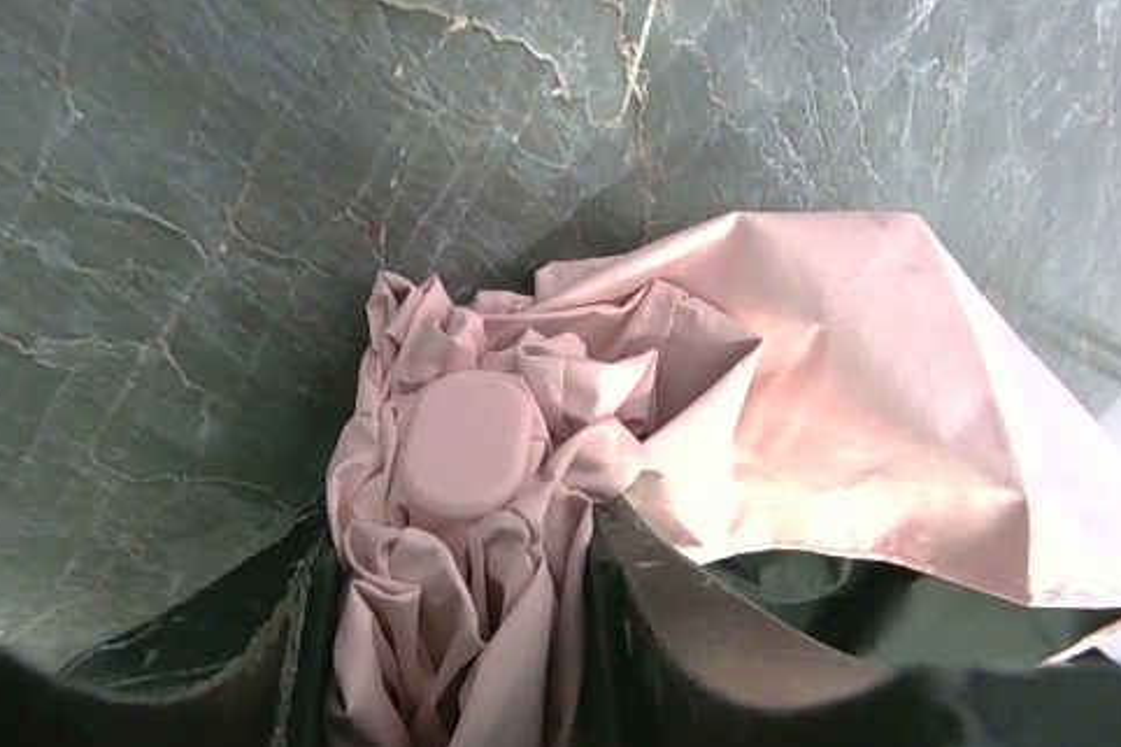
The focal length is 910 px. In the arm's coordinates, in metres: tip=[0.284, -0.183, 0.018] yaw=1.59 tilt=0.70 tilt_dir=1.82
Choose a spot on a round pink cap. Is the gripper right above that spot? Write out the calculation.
Round pink cap: at (468, 440)
Spot straight below the gripper: (417, 447)
Offset right in the image ≈ -0.013 m (as if seen from straight overhead; perspective puts the point's pixel right of the landing spot)
Offset up in the image ≈ 0.033 m
Image right, in the arm's axes = (cos(yaw), sin(yaw)) = (cos(1.59), sin(1.59)) = (-0.019, 1.000)
Image up, in the arm's axes = (-sin(yaw), cos(yaw)) = (-1.000, -0.019)
Move = offset right × image right + offset up × image up = -0.013 × (-0.019, 1.000) + 0.033 × (-1.000, -0.019) = (-0.033, -0.014) m
New position = tip + move = (0.284, -0.183) + (-0.033, -0.014) = (0.251, -0.197) m
Length of the move = √((-0.033)² + (-0.014)²) = 0.036 m
Lined up (within 0.02 m)? 0.036 ≥ 0.02, so no
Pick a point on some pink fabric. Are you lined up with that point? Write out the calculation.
Pink fabric: at (803, 380)
Spot straight below the gripper: (417, 447)
Offset right in the image ≈ 0.037 m
Offset up in the image ≈ 0.024 m
Image right, in the arm's axes = (cos(yaw), sin(yaw)) = (cos(1.59), sin(1.59)) = (-0.019, 1.000)
Image up, in the arm's axes = (-sin(yaw), cos(yaw)) = (-1.000, -0.019)
Move = offset right × image right + offset up × image up = 0.037 × (-0.019, 1.000) + 0.024 × (-1.000, -0.019) = (-0.025, 0.037) m
New position = tip + move = (0.284, -0.183) + (-0.025, 0.037) = (0.259, -0.146) m
Length of the move = √((-0.025)² + 0.037²) = 0.045 m
Lined up (within 0.02 m)? 0.045 ≥ 0.02, so no
